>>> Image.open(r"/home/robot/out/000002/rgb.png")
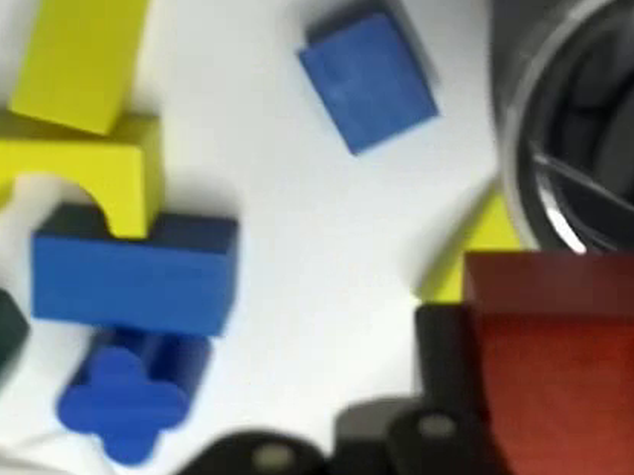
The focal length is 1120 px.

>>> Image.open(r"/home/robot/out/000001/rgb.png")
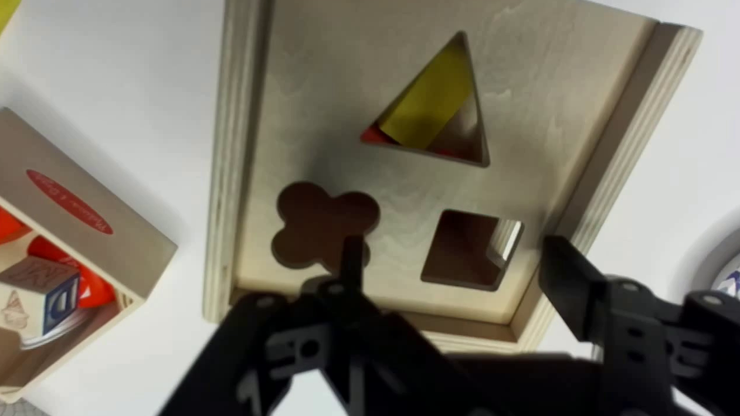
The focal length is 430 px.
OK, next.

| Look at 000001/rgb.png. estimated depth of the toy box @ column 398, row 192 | 15.8 centimeters |
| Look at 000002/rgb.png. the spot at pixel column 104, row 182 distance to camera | 33.8 centimeters |
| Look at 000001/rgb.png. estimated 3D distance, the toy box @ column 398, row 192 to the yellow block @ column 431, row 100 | 3.4 centimeters |
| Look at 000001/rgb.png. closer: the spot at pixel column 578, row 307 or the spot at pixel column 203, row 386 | the spot at pixel column 203, row 386 |
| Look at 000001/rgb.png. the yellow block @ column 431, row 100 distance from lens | 15.0 centimeters |
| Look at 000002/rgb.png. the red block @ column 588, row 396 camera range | 14.5 centimeters |
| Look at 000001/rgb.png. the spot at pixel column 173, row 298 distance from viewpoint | 33.2 centimeters |
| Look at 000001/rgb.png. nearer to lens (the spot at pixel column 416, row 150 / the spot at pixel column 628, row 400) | the spot at pixel column 628, row 400 |
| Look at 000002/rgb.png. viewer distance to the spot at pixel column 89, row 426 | 35.5 centimeters |
